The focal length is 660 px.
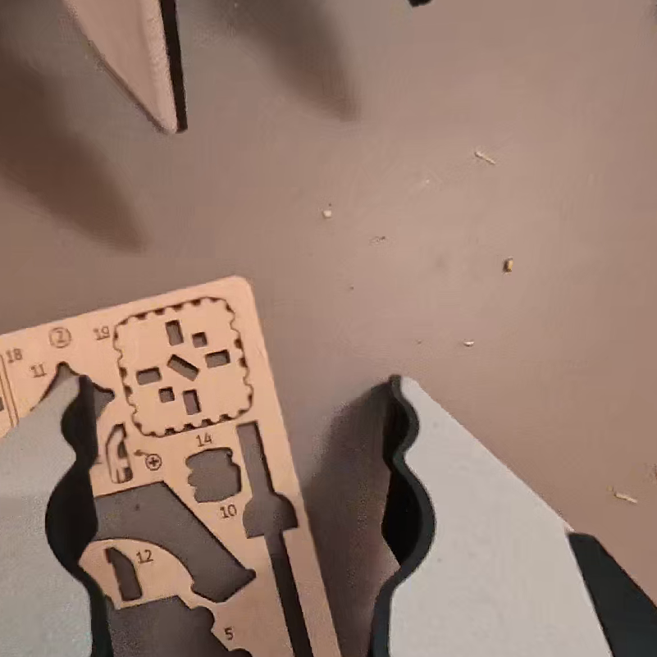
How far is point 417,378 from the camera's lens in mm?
159

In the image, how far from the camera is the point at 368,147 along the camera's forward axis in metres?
0.164

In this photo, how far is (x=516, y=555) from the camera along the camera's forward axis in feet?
0.283

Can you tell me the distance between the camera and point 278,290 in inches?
6.19

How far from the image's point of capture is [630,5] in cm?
17.6

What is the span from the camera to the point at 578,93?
0.172 meters

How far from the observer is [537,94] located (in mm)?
171

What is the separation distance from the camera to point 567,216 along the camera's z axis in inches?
6.62

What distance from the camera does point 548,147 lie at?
17.0 centimetres
